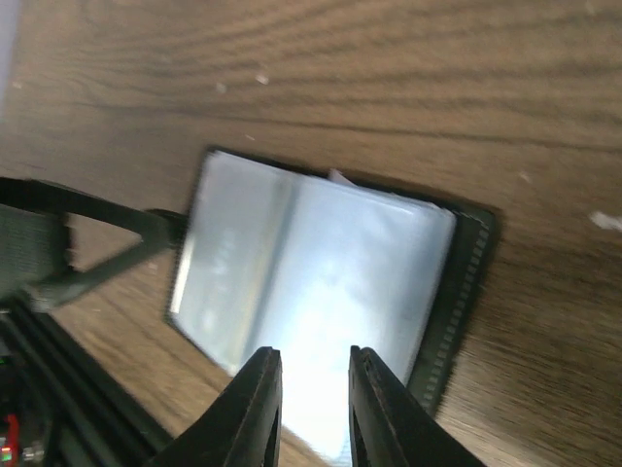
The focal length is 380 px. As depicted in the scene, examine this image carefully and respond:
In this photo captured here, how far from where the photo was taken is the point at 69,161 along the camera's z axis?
0.335 metres

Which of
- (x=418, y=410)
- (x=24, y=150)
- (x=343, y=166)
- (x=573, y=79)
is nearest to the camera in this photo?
(x=418, y=410)

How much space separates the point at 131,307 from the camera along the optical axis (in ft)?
0.819

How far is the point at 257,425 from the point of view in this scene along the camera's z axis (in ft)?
0.216

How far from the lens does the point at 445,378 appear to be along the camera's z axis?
0.404 ft

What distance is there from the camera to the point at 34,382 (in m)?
0.310

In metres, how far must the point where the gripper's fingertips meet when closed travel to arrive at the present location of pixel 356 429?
0.016

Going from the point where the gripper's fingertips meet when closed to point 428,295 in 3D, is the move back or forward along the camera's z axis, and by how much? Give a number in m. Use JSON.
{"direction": "forward", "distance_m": 0.026}

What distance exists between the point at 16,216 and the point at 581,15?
6.81 inches

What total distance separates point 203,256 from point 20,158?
1.193ft

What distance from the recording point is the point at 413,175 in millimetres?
140

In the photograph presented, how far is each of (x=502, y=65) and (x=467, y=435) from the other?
0.396ft

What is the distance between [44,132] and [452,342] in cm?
43.2

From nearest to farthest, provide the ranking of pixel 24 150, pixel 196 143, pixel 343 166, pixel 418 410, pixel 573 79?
pixel 418 410, pixel 573 79, pixel 343 166, pixel 196 143, pixel 24 150

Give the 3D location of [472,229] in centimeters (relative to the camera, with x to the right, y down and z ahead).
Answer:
(5.3, -0.1, 12.2)

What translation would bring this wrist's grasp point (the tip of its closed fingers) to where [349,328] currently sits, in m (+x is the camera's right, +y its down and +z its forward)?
(0.013, -0.001, 0.039)

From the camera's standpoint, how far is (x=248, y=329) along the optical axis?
170mm

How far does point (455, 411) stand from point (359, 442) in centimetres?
5.3

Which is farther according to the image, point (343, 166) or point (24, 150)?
point (24, 150)

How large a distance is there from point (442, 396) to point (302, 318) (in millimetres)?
56

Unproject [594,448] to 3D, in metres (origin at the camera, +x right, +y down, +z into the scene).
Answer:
(0.077, 0.058, 0.101)

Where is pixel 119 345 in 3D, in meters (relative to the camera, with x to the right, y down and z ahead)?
(-0.129, 0.076, 0.255)

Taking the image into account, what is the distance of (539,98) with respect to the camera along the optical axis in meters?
0.117

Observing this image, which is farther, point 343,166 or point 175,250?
point 175,250

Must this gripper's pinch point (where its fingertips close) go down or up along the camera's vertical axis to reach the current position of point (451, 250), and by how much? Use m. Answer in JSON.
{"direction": "up", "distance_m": 0.029}

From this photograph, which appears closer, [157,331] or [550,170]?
[550,170]

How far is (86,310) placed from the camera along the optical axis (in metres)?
0.289
